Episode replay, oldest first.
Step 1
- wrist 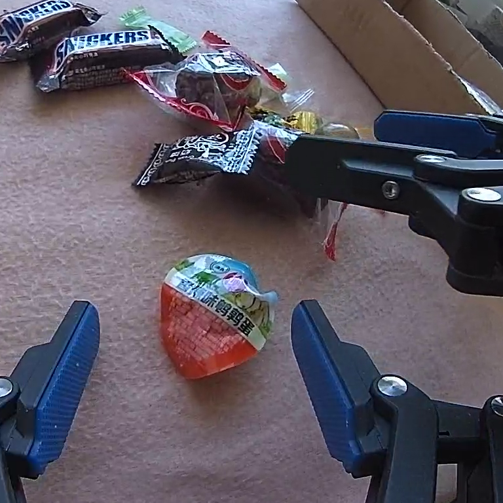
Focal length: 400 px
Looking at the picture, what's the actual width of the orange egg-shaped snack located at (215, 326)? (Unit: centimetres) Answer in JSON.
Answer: {"value_cm": 3.9}
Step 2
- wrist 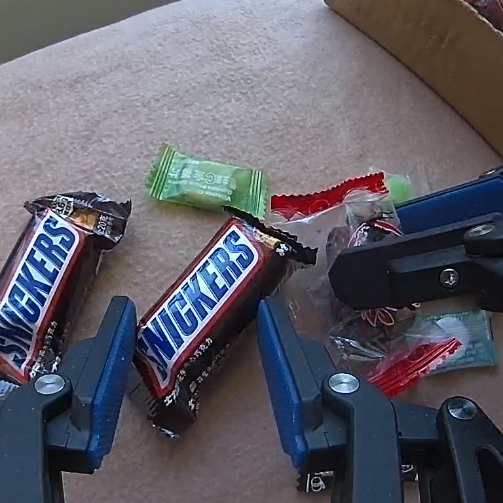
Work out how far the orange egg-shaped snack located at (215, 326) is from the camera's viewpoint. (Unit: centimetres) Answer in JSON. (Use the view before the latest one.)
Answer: {"value_cm": 12.4}
